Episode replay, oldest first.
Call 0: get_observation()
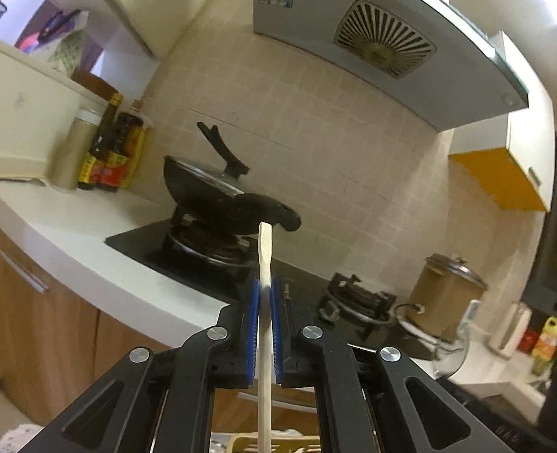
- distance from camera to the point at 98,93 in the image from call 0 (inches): 20.5
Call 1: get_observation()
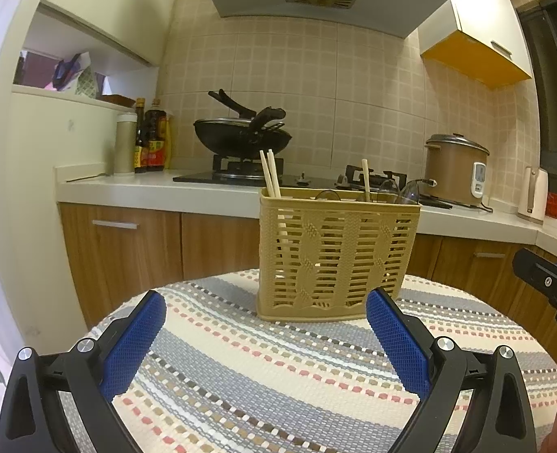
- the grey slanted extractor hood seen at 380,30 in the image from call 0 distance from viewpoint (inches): 21.2
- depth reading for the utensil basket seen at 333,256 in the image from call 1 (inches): 10.2
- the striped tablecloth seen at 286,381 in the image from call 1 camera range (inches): 7.6
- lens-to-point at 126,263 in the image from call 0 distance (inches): 12.2
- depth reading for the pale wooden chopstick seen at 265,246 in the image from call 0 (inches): 5.3
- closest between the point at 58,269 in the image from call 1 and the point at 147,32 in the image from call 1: point at 58,269 in the image from call 1
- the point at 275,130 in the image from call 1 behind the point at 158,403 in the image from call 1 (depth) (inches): 19.6
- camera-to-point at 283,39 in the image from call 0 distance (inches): 29.8
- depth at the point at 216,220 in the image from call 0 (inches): 19.0
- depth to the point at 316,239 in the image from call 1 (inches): 9.9
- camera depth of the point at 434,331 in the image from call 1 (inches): 9.8
